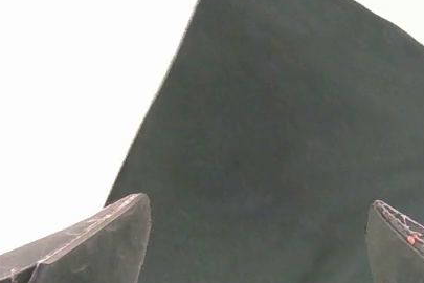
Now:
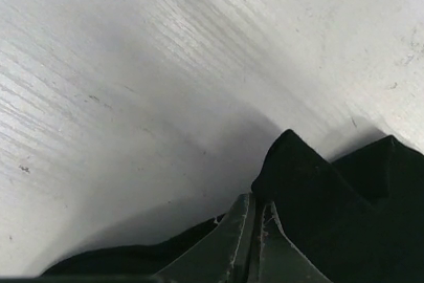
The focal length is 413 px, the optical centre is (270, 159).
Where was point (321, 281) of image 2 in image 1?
on the gripper
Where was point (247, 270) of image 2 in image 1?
on the gripper
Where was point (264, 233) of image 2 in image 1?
on the gripper
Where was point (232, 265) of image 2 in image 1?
on the gripper
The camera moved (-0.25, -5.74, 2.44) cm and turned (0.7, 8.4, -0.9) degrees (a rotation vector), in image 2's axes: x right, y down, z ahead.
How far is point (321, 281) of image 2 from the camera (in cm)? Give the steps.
Match in image 1: it moves with the camera, so can't triangulate
Estimated depth ≈ 7.9 cm
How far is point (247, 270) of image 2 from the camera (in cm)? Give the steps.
Match in image 1: it moves with the camera, so can't triangulate
Estimated depth ≈ 8.5 cm
